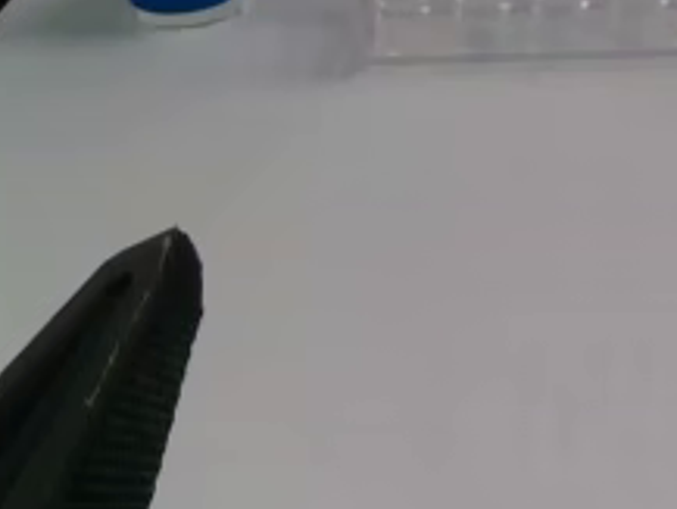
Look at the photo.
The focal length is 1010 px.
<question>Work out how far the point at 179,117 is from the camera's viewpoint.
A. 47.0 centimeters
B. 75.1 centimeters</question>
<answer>A</answer>
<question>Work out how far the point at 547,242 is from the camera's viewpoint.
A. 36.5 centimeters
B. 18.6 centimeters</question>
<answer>A</answer>
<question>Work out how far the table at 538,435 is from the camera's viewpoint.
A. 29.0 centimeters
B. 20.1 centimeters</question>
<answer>A</answer>
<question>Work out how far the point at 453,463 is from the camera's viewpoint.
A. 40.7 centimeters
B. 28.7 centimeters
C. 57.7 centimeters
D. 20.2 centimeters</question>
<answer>B</answer>
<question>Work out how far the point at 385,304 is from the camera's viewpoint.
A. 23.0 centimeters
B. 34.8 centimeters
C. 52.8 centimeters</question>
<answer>B</answer>
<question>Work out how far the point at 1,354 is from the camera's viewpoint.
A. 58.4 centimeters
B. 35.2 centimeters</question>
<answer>B</answer>
